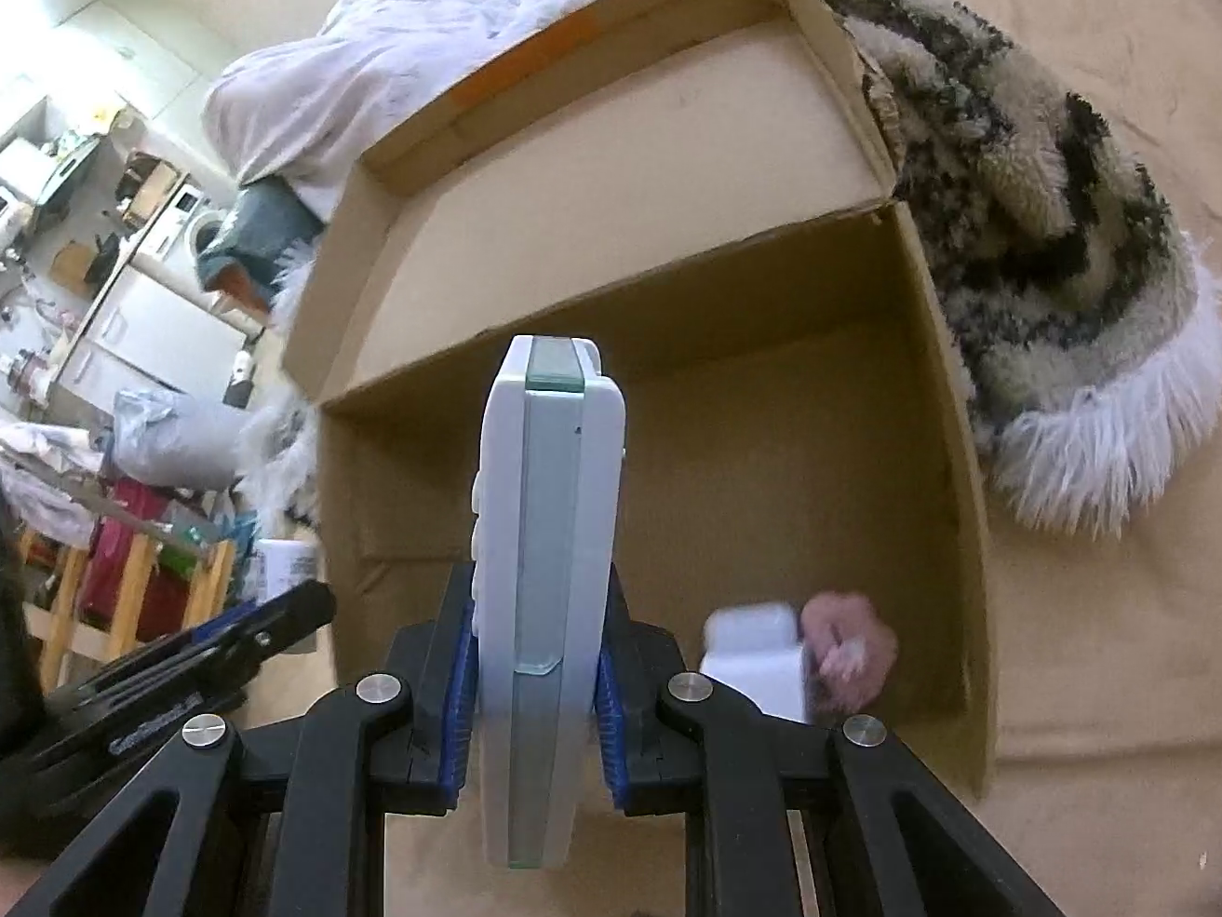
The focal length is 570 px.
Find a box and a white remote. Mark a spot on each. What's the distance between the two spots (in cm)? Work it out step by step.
Box: at (666, 178), depth ≈ 20.0 cm
White remote: at (552, 417), depth ≈ 7.8 cm
Difference across the image ≈ 10.7 cm
Depth difference = 20.0 − 7.8 = 12.2 cm
Distance = √(difference across the image² + depth difference²) = √(10.7² + 12.2²) = 16.2 cm
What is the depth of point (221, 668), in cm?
13.7
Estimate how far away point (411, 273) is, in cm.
29.4
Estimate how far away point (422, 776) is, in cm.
6.3
